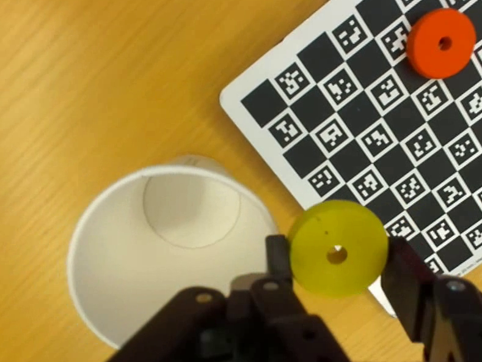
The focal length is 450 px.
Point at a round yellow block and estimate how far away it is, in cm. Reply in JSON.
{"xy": [336, 236], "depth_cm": 15.9}
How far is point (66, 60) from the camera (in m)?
0.259
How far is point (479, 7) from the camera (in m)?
0.250
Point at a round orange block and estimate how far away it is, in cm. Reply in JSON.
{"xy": [442, 36], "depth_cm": 24.6}
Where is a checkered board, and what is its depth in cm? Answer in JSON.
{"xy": [464, 153], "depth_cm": 27.9}
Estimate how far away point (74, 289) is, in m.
0.180
